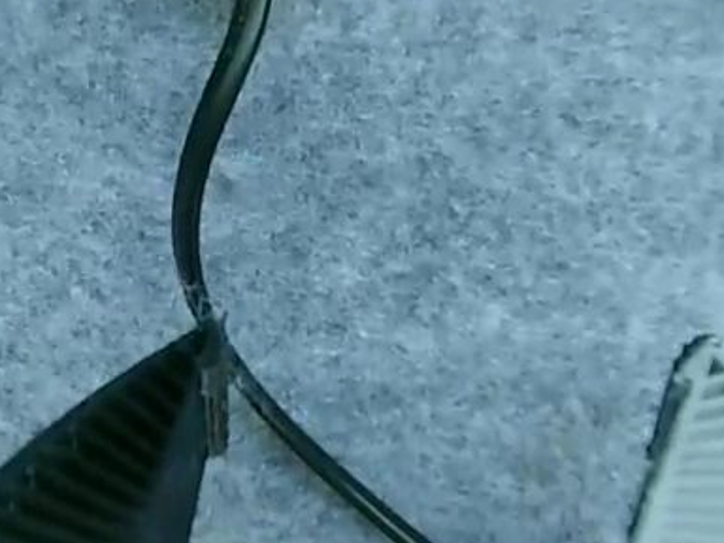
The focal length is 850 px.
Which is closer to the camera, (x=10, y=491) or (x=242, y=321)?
(x=10, y=491)

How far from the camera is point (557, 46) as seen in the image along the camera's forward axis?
0.406ft

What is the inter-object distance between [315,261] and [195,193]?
23 millimetres

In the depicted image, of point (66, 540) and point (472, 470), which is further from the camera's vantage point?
point (472, 470)

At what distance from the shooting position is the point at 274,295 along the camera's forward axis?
0.465 ft

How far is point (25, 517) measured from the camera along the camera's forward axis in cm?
8.8

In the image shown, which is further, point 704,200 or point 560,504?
point 560,504

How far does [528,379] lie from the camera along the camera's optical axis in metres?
0.143

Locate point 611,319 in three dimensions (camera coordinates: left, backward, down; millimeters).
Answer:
(-38, -138, 7)

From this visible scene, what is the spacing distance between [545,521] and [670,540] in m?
0.064

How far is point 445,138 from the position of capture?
130 mm

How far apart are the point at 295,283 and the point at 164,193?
26 mm

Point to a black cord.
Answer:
(189, 189)

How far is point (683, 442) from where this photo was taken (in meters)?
0.103

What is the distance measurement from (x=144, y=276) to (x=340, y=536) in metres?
0.059

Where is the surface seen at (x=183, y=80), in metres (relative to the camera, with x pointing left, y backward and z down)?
(0.028, -0.130, -0.030)

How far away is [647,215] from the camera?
5.17 inches

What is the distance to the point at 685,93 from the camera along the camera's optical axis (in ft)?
0.409
